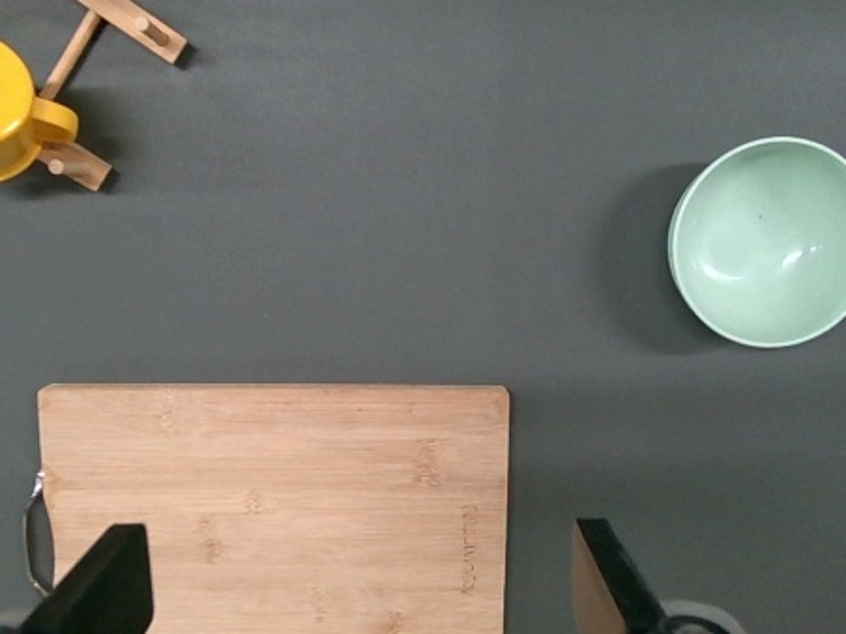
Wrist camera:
Input: Do you know how far the fingertips are from the wooden cutting board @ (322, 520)? In millimeters, please. Answer in a sentence.
Output: The gap from the gripper tips to the wooden cutting board is around 373 mm.
